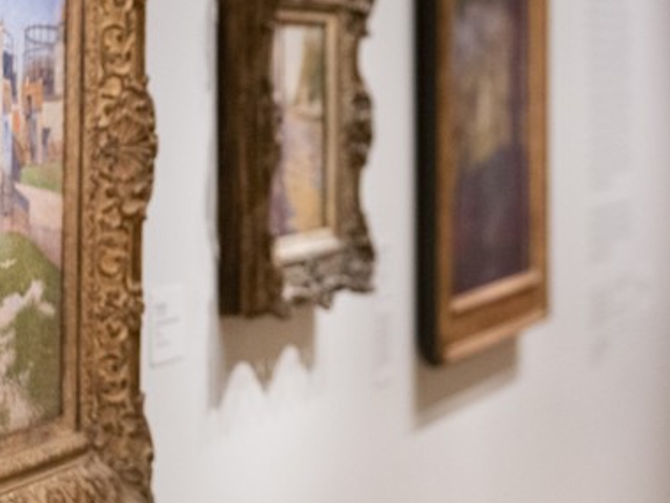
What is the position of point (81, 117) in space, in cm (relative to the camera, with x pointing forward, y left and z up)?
(286, 39, 21)

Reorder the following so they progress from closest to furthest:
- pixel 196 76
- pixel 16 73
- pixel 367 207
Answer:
pixel 16 73, pixel 196 76, pixel 367 207

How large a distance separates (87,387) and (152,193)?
1.21ft

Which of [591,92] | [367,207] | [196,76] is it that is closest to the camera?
[196,76]

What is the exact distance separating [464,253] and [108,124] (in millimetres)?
1824

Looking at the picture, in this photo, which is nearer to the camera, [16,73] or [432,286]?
[16,73]

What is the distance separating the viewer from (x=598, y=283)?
586 centimetres

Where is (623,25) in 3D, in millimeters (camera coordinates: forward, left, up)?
(6089, -964, 755)

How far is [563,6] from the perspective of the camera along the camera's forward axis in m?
5.45

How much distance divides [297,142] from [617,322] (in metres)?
2.66

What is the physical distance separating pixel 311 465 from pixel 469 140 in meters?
1.10

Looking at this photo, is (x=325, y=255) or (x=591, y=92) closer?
(x=325, y=255)

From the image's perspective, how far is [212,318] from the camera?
3450 mm

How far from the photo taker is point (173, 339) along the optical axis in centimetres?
331

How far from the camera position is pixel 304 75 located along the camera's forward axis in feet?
12.2

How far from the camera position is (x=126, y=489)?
2995 mm

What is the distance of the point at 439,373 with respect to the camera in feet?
15.0

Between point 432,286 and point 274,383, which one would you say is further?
point 432,286

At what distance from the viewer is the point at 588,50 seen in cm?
570

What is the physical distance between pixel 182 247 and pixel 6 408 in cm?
66

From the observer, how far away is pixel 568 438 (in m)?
5.58

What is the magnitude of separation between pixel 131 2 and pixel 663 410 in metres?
4.22

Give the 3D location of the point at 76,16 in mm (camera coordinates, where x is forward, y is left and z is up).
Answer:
(2849, 396, 360)
